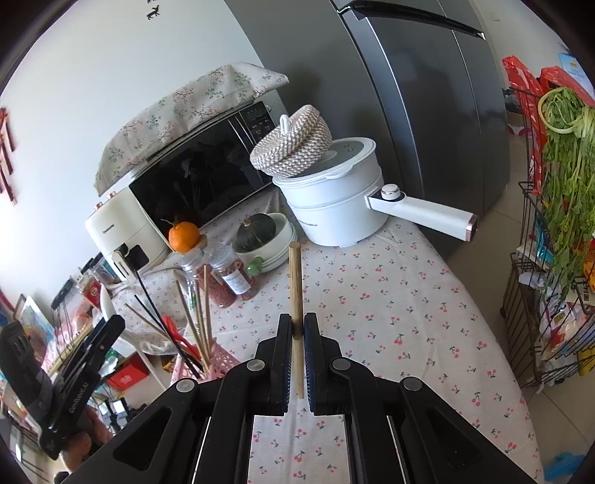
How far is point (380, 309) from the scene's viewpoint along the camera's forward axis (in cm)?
35.0

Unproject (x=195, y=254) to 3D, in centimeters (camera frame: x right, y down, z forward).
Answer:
(-21.7, -1.7, 44.2)

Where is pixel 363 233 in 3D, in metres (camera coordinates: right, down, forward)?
(0.133, -0.059, 0.462)

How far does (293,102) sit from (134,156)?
0.600 meters

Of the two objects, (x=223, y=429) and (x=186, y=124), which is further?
(x=186, y=124)

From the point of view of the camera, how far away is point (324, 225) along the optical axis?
45.7 centimetres

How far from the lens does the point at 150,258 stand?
2.124 feet

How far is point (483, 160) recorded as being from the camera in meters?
0.563

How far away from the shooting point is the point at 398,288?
363 millimetres

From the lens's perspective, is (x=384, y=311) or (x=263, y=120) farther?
(x=263, y=120)

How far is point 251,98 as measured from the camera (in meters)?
0.489

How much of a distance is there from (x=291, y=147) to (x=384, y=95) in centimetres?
26.7

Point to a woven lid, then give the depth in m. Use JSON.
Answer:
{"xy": [292, 147], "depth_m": 0.361}

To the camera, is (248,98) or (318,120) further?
(248,98)

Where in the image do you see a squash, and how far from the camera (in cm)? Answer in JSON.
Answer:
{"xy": [260, 233], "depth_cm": 51.5}

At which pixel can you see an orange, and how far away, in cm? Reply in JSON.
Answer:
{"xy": [183, 236], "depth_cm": 49.8}

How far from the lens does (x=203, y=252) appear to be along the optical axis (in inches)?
17.64

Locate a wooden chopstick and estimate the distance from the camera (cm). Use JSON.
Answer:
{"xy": [296, 287], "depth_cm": 13.0}

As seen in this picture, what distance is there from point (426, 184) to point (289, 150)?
352 mm

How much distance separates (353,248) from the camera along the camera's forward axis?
0.484m

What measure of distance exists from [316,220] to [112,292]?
30.99 inches
